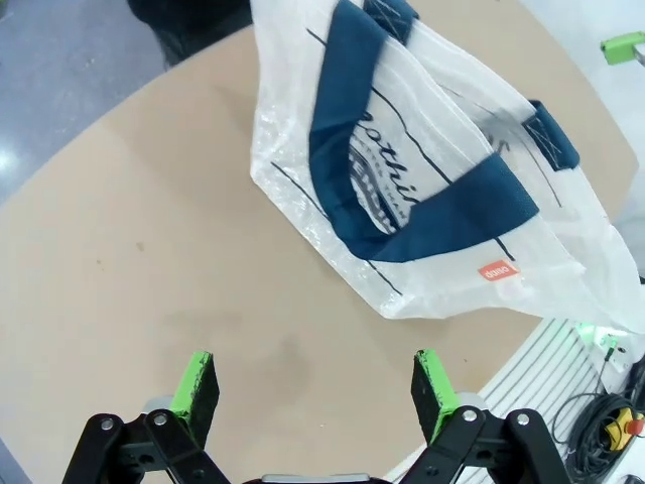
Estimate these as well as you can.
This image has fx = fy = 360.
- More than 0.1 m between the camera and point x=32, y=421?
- yes
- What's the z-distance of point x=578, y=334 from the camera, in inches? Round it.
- 25 in.
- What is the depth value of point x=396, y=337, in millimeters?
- Estimated at 432 mm.
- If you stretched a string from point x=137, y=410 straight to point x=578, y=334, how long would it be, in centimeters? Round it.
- The distance is about 80 cm.
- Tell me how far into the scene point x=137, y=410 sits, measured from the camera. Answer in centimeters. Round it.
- Somewhere near 37 cm.
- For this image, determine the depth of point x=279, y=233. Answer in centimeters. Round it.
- I'd say 42 cm.
